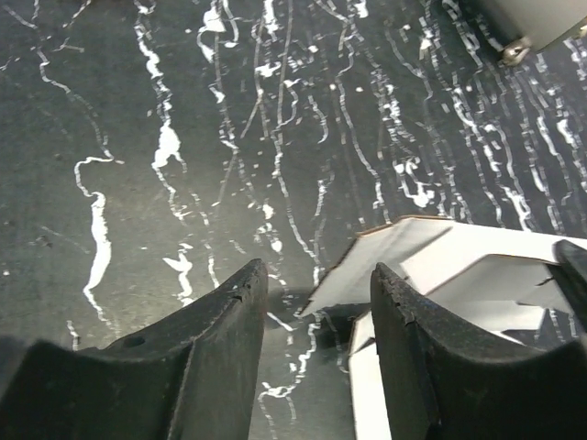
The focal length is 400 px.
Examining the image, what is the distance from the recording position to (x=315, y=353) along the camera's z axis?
0.22 meters

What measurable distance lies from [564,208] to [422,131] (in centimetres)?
20.0

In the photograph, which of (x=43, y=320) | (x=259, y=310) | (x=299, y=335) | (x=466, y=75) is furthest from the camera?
(x=466, y=75)

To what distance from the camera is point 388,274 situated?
5.01 inches

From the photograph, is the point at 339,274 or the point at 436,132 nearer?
the point at 339,274

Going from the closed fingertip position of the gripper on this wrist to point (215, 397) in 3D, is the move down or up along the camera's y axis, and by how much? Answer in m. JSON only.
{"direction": "down", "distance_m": 0.017}

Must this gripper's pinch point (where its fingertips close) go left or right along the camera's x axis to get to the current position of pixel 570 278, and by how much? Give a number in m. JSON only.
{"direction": "right", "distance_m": 0.127}

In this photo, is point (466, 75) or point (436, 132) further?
point (466, 75)

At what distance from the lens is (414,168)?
317 mm

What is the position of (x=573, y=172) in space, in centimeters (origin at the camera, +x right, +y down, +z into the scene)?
(33.2, -5.6, 44.3)

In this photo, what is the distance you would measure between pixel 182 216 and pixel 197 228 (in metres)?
0.01

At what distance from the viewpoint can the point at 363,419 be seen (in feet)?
0.71

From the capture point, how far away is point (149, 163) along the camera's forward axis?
8.78 inches

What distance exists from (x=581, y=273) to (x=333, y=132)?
18.1 cm

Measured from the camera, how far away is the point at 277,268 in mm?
233

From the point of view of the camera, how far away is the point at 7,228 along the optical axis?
0.603ft

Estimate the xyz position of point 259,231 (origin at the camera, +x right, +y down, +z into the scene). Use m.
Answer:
(-0.020, 0.007, 0.236)

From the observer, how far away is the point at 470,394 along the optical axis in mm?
49

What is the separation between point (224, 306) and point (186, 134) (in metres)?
0.16

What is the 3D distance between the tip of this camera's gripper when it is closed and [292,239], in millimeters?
96

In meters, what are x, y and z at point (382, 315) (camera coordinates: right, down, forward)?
(0.027, 0.028, 0.115)

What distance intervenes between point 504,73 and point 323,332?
1.319ft

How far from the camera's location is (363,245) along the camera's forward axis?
169 mm

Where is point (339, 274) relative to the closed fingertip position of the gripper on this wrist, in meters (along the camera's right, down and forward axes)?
(0.012, 0.006, 0.035)

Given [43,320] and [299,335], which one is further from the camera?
[299,335]

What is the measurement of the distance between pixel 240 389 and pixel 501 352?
0.07 metres

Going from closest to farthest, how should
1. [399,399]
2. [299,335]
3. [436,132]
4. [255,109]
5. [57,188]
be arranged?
1. [399,399]
2. [57,188]
3. [299,335]
4. [255,109]
5. [436,132]
